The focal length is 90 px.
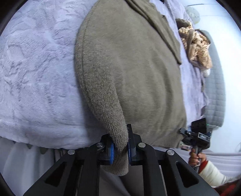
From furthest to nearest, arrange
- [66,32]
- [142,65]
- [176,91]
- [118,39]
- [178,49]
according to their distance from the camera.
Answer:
1. [178,49]
2. [176,91]
3. [142,65]
4. [118,39]
5. [66,32]

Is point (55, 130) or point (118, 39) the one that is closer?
point (55, 130)

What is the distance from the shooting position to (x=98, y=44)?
0.304 ft

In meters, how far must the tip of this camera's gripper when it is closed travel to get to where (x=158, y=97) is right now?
0.102

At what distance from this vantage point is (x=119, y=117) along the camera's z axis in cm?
8.8

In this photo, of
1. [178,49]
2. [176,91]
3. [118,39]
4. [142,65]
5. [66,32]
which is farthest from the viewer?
[178,49]

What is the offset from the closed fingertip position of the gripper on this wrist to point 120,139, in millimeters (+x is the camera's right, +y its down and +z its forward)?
(0, 1, -46)

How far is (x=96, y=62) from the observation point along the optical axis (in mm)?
86

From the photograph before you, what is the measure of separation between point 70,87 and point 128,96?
0.077m

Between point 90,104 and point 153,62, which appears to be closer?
point 90,104

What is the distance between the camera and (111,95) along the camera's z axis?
0.287ft

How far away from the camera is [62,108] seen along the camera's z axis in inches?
3.30

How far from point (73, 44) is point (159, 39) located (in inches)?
9.85

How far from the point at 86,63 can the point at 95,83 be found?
0.075 ft

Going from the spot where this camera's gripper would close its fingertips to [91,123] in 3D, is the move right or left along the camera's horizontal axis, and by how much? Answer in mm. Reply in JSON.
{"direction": "left", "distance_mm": 36}

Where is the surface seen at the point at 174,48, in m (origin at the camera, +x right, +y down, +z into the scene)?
(0.223, -0.223, 0.294)

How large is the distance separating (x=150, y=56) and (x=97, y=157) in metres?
0.201

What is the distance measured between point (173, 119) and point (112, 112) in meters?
0.225

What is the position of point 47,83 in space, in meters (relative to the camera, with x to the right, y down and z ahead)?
(-0.077, -0.020, 0.072)

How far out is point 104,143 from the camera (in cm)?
8.1

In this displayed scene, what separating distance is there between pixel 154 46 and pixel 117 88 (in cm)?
16.7

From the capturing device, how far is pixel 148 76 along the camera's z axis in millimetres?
166

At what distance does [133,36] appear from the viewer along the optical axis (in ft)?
0.469

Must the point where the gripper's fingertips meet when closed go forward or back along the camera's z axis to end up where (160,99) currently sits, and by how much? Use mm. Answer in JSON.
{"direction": "forward", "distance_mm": 52}

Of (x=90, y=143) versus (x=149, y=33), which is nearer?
(x=90, y=143)

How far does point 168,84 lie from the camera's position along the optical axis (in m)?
0.216

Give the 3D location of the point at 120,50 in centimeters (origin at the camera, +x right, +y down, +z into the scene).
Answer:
(0.0, -7.9, 12.7)
